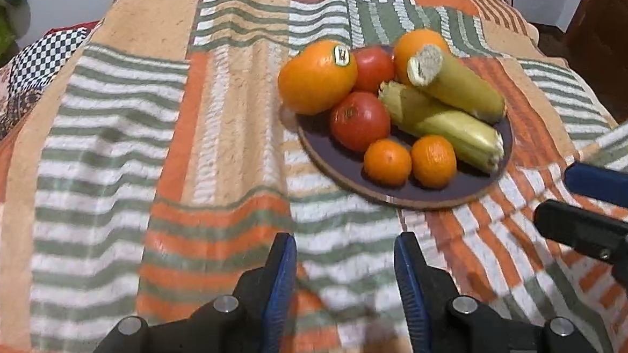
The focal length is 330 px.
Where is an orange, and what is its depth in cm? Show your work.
Position in the image: (320, 74)
Opposite edges: (285, 103), (350, 53)
Apparent size = sqrt((350 - 285)^2 + (103 - 53)^2) = 82 px
Real size: about 6.1 cm
Distance from the camera = focal length * real size / apparent size = 330 * 6.1 / 82 = 24.5 cm
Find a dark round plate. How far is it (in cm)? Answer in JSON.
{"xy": [336, 162], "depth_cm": 24.5}
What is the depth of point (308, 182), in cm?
24.2
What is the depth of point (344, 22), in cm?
37.2
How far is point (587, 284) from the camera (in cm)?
18.9
